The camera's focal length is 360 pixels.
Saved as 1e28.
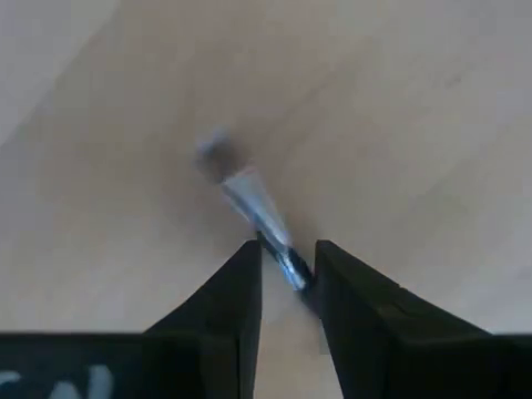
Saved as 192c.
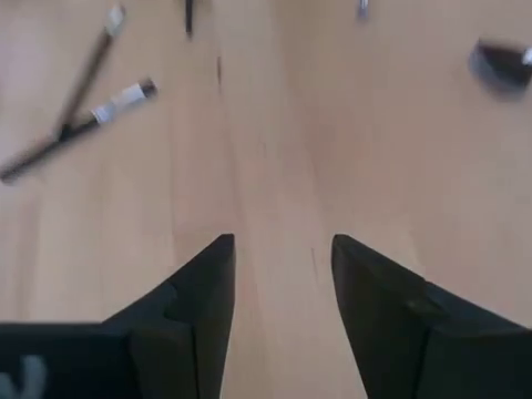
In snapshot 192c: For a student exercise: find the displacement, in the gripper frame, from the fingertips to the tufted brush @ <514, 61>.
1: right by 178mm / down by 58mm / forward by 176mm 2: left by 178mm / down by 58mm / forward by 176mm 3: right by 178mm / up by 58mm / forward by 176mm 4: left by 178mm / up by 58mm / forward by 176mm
3

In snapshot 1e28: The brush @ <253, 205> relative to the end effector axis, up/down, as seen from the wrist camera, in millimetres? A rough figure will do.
up by 18mm

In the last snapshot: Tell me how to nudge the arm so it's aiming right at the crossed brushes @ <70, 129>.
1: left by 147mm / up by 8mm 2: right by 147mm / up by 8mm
1

